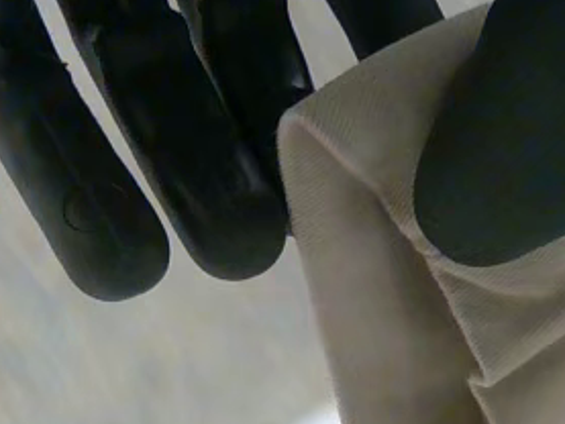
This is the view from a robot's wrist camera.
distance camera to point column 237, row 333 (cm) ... 62
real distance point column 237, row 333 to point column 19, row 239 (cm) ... 17
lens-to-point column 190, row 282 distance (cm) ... 61
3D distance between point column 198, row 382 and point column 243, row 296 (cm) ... 7
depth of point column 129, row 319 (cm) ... 60
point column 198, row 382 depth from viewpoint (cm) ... 61
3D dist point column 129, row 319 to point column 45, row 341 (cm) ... 6
